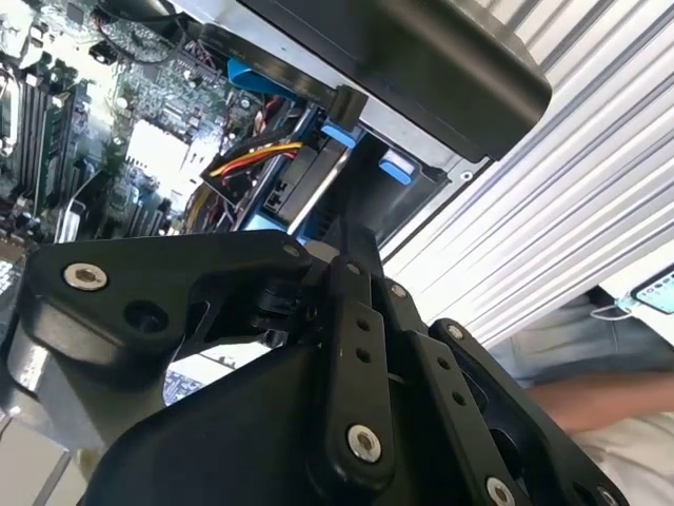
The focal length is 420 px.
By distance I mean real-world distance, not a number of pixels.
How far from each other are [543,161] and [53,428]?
14.91 inches

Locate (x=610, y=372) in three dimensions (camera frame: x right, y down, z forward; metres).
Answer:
(0.508, 0.223, 0.764)

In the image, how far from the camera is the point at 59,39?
0.32 metres

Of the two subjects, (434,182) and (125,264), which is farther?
(434,182)

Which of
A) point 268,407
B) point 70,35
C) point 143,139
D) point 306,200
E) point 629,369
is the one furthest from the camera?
point 629,369

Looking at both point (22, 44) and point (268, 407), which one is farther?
point (22, 44)

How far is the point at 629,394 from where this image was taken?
0.69 meters

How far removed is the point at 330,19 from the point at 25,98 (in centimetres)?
33.0

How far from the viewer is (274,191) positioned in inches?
8.74

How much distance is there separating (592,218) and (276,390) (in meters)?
0.40

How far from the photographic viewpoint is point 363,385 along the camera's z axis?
75mm

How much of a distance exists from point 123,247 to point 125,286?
0.038 ft

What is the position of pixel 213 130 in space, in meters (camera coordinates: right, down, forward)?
(-0.104, -0.103, 0.350)

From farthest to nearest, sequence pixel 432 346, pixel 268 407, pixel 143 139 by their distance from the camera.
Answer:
1. pixel 143 139
2. pixel 432 346
3. pixel 268 407

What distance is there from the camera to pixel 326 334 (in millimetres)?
88

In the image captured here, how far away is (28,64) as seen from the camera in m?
0.33

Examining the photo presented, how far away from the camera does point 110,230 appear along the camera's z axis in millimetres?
448

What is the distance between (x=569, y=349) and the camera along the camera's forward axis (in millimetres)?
789

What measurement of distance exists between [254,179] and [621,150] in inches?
11.94

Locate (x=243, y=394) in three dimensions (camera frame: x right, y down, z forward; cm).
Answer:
(-1.6, 2.4, 7.0)

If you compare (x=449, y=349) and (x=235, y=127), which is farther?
(x=235, y=127)

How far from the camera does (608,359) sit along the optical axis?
0.78 metres
